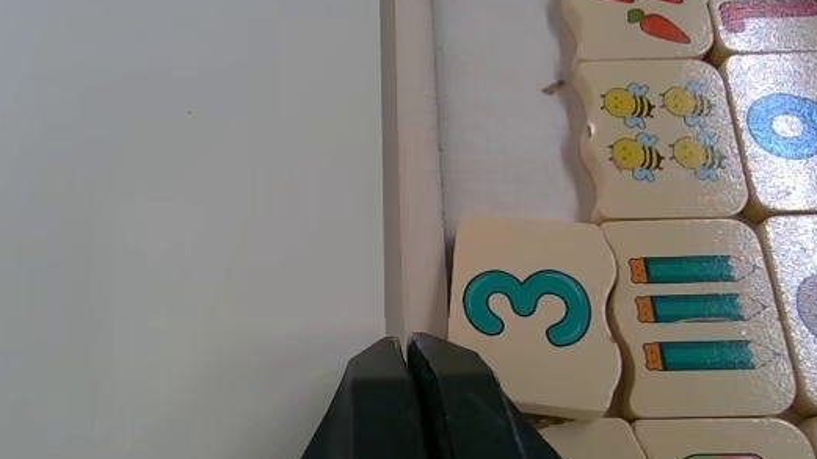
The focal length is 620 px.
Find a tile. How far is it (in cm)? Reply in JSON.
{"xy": [695, 317], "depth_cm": 10.5}
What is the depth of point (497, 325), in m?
0.107
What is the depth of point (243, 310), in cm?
11.4
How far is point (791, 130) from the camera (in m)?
0.116
